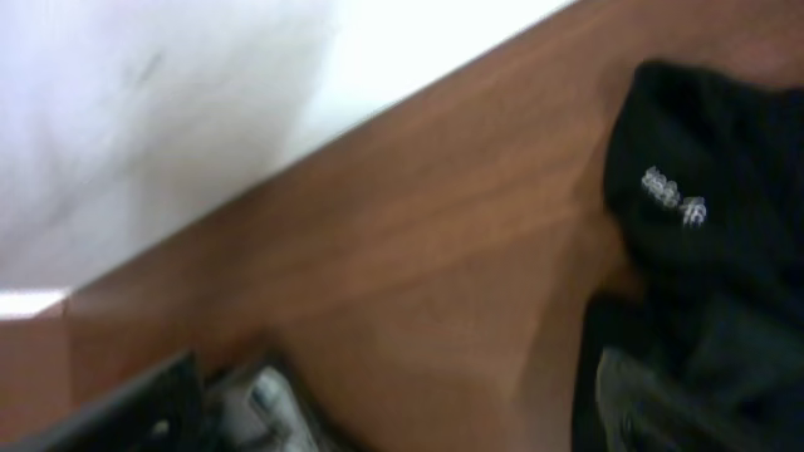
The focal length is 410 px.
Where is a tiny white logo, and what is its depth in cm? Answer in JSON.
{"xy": [662, 188], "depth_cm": 24.5}
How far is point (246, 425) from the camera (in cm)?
31.4
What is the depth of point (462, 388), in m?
0.309
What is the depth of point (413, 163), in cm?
35.1
